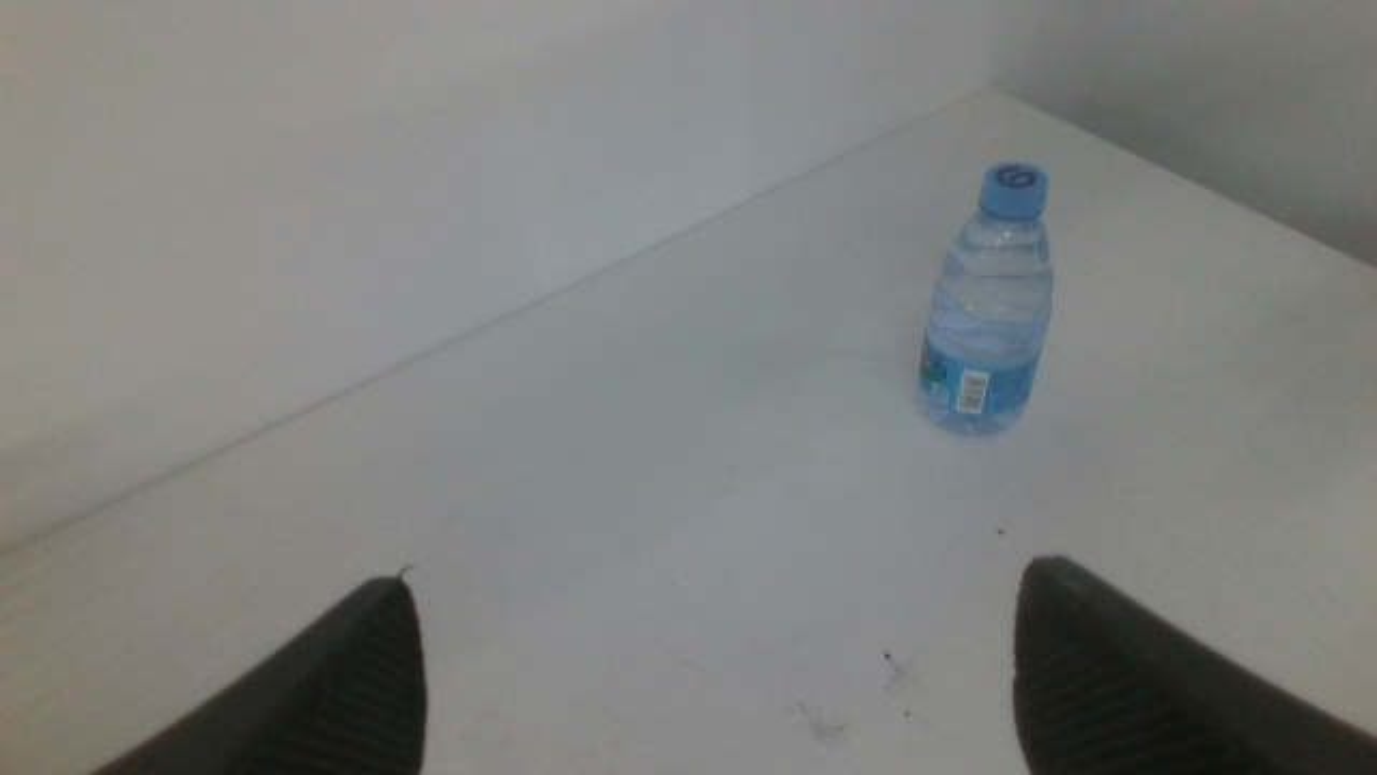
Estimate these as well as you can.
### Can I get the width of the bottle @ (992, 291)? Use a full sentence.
The bottle @ (992, 291) measures 6.1 cm across.

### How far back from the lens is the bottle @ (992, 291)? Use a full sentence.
The bottle @ (992, 291) has a depth from the camera of 50.3 cm.

